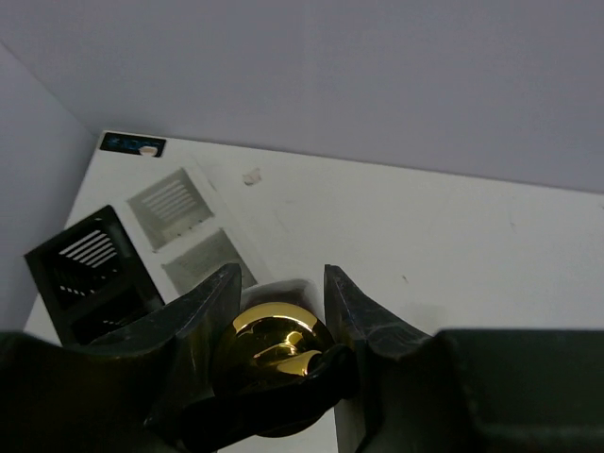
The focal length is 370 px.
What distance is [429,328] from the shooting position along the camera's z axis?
0.478m

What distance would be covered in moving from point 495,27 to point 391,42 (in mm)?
92

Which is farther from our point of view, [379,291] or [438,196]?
[438,196]

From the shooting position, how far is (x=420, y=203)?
0.537 m

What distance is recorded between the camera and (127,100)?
533 mm

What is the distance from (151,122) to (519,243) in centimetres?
57.0

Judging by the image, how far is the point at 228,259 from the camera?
43.4 cm

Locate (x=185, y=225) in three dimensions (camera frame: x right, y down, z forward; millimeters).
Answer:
(-127, -6, 429)

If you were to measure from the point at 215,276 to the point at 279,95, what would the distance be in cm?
38.9

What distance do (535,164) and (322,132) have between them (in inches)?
11.53

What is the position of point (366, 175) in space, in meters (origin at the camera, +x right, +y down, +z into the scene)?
(0.108, -0.083, 0.558)

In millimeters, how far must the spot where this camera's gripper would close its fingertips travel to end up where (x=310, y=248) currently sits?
377

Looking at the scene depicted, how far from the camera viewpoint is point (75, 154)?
0.599 metres

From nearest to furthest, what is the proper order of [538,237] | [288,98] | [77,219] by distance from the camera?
[288,98], [538,237], [77,219]

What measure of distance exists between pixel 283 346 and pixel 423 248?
17.80 inches

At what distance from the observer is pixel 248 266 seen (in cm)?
38.7

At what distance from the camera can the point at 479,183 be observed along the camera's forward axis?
1.778 ft

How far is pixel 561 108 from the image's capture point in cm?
40.0

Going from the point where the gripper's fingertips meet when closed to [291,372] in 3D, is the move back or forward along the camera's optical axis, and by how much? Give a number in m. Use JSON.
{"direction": "back", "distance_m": 0.054}

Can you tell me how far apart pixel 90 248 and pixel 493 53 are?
1.586ft

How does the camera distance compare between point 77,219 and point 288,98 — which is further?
point 77,219

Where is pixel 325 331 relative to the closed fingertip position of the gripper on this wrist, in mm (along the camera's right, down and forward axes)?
(14, 13, -42)

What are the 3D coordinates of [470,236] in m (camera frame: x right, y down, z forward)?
(0.246, 0.009, 0.516)

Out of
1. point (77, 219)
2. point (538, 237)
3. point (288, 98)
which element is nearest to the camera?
point (288, 98)

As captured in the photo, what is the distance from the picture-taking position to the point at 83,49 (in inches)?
17.61

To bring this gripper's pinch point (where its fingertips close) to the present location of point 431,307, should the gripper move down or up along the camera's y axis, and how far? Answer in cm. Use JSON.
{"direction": "down", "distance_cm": 8.5}

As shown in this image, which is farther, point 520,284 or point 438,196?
point 438,196
